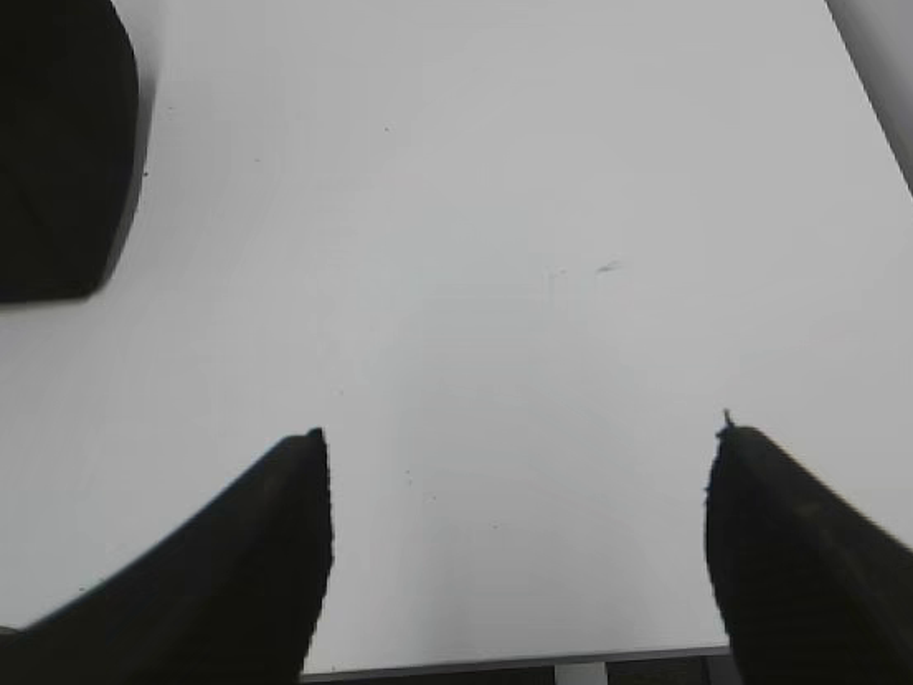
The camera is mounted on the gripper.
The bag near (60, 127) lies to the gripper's left.
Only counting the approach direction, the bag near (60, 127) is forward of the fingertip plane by 9.9 in.
